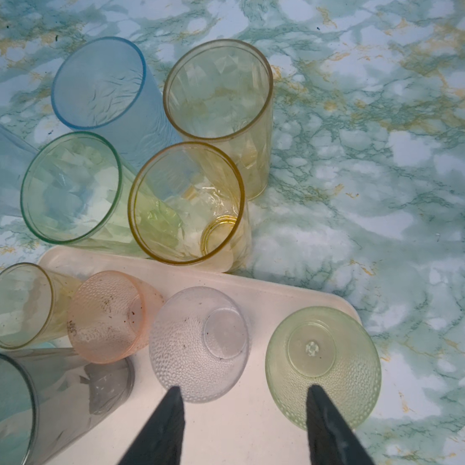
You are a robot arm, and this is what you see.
Within 42 mm, is the end effector aimed at the tall amber tumbler near (217, 95)?
no

For alignment with the tray near (244, 451), how much vertical motion in the tool frame does the gripper need?
In the gripper's frame, the tray near (244, 451) sits relative to its pointing line, up or down, at 211 mm down.

How far forward along the gripper's pointing direction does the tray near (244, 451) sit relative to the gripper's fingertips?
Along the gripper's pointing direction, the tray near (244, 451) lies ahead of the fingertips by 98 mm.

how far forward must the claw go to be level with the tall amber tumbler near (217, 95)
Along where the gripper points, the separation between its tips and the tall amber tumbler near (217, 95) is 207 mm.

